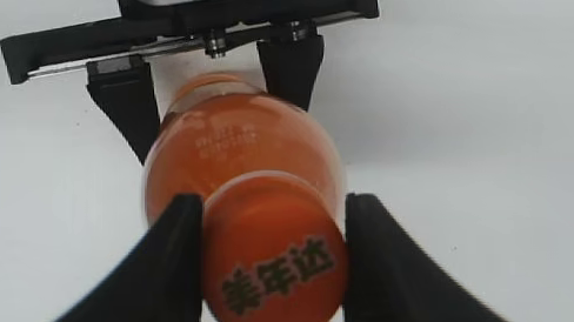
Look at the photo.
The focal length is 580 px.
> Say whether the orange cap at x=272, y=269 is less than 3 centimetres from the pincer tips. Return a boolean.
true
